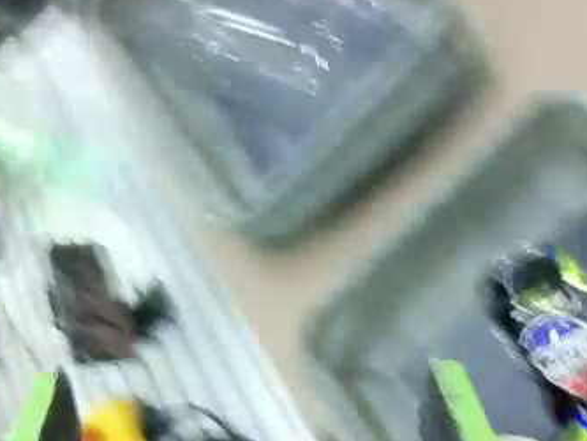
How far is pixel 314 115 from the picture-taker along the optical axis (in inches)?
19.32

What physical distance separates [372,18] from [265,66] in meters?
0.101

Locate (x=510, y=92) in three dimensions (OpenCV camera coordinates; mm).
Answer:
(154, -89, 427)

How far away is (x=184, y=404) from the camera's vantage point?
634 millimetres

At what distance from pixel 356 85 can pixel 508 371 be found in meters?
0.238

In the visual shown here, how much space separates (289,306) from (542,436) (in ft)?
0.655

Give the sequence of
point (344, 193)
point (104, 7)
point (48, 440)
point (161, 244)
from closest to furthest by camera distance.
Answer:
1. point (48, 440)
2. point (344, 193)
3. point (104, 7)
4. point (161, 244)

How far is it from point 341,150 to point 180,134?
0.155m

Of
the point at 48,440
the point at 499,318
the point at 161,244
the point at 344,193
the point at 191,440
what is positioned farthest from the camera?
the point at 161,244

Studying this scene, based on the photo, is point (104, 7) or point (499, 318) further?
point (104, 7)

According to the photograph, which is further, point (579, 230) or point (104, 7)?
point (104, 7)

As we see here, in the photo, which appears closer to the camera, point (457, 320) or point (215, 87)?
point (457, 320)

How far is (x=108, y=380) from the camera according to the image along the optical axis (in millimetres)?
686

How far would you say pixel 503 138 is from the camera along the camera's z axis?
0.336 metres

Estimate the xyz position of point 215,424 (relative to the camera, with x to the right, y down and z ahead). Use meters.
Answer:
(-0.075, 0.202, 0.609)

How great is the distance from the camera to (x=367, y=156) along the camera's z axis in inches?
16.24

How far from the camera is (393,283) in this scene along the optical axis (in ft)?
1.282

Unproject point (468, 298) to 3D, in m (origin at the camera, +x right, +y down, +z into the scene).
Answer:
(0.113, 0.050, 0.399)

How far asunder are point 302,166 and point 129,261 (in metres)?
0.403

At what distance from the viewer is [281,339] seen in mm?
455

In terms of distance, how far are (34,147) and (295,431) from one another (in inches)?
22.04

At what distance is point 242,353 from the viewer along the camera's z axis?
627 millimetres

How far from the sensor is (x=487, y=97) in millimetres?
434
